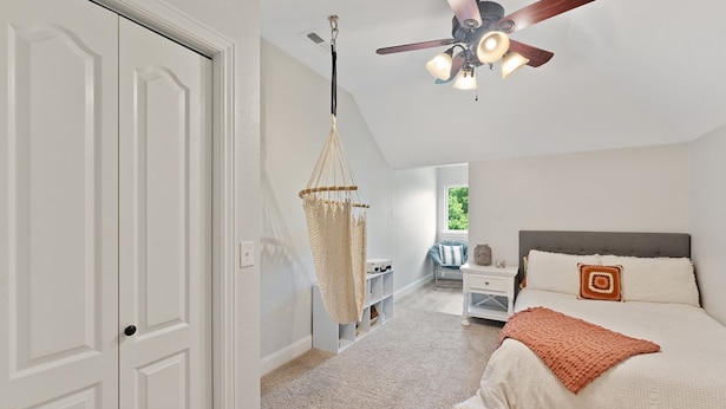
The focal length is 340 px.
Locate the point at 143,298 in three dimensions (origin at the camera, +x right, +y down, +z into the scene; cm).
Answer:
(-76, 32, 117)

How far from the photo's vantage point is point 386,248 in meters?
4.48

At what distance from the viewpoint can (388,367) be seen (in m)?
2.64

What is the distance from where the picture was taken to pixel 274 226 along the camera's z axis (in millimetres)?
2705

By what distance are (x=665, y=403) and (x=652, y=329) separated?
2.47 ft

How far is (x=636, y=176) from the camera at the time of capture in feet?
10.7

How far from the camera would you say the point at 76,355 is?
1.01 metres

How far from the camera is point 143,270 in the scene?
3.84 feet

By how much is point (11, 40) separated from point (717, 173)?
397cm

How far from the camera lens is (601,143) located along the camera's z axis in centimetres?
336

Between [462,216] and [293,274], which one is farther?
[462,216]

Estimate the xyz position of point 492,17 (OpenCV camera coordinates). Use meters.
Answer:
(0.75, -1.08, 1.91)

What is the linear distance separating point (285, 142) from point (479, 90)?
1916mm

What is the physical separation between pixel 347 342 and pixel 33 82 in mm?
2772

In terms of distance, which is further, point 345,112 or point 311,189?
point 345,112

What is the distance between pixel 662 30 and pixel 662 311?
77.2 inches

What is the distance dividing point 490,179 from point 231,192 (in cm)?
335

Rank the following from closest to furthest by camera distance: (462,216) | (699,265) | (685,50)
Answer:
(685,50) < (699,265) < (462,216)

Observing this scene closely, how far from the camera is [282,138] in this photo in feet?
9.17

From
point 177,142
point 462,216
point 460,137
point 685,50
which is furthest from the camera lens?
point 462,216

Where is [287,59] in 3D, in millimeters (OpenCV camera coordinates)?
(-639, -1226, 2844)

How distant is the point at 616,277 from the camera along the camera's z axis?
2.87 metres
